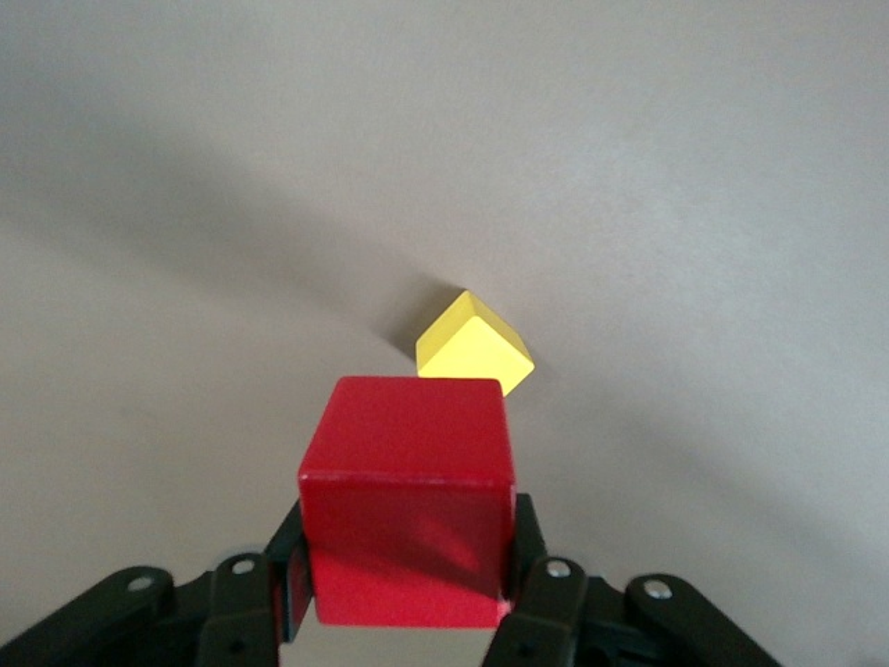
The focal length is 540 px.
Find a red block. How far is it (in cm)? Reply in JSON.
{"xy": [406, 471], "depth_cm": 12.0}
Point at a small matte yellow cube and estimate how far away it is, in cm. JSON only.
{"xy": [467, 343], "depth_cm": 29.5}
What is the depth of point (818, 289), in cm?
34.5
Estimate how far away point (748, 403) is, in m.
0.374
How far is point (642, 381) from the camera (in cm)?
36.4
